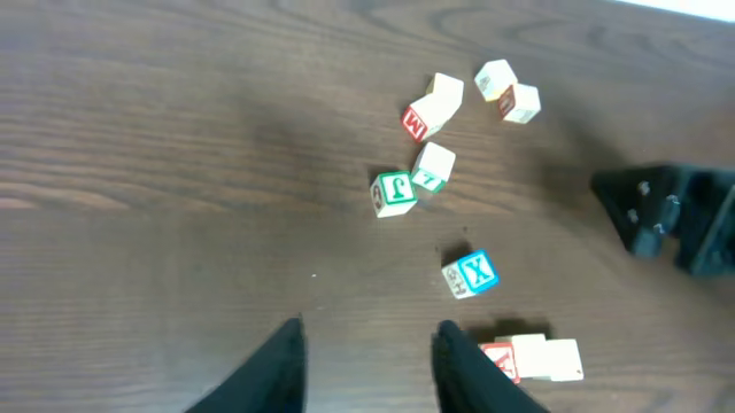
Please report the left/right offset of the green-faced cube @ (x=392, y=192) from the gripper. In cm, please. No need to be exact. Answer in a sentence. For the fingers to line up with the green-faced cube @ (x=392, y=192), the hand should shift 2 centimeters to the right.
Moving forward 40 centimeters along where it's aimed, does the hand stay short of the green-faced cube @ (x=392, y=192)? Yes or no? no
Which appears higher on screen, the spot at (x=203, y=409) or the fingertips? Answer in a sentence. In the image, the fingertips appear higher than the spot at (x=203, y=409).
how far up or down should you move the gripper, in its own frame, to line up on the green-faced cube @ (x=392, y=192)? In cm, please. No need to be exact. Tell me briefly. Move the gripper 6 centimeters down.
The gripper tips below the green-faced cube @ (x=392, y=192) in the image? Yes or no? Yes.
